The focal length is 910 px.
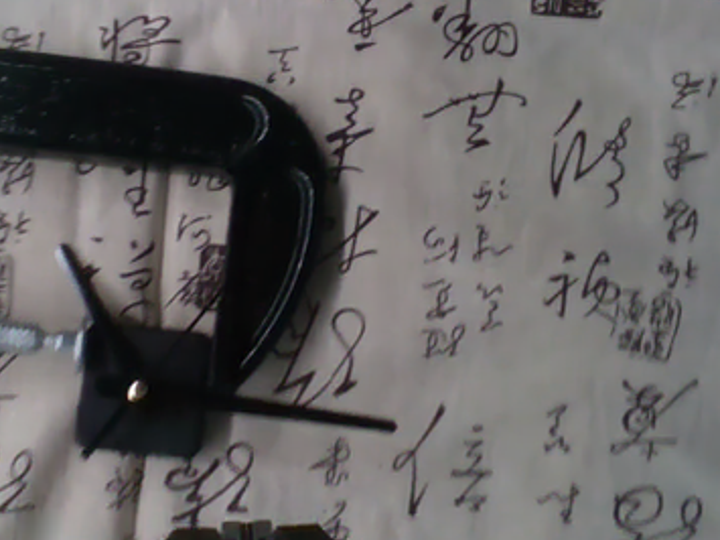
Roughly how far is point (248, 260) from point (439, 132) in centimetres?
10.6

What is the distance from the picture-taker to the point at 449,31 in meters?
0.427

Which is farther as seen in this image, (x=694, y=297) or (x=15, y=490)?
(x=694, y=297)

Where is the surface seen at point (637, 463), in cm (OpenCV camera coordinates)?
(12.2, 8.6, 42.0)

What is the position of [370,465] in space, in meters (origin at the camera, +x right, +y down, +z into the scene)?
(0.004, 0.087, 0.406)

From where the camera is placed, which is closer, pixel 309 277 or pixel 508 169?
pixel 309 277

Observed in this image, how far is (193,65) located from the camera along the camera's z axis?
41.3cm

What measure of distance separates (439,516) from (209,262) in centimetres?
15.1

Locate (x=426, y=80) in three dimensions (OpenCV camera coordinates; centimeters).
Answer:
(3.0, -8.6, 42.5)

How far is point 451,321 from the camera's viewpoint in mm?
414

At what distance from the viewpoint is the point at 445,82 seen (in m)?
0.426

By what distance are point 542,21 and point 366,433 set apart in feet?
0.665

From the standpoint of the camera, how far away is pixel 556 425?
0.417 meters

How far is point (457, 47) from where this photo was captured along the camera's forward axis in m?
0.427

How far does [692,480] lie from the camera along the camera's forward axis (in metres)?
0.422

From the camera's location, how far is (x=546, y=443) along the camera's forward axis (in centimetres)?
41.6

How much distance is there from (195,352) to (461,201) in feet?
0.450

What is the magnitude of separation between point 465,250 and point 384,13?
11.4cm

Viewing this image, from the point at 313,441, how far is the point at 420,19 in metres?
0.197

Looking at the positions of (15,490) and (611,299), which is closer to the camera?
(15,490)

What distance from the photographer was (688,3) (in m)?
0.434
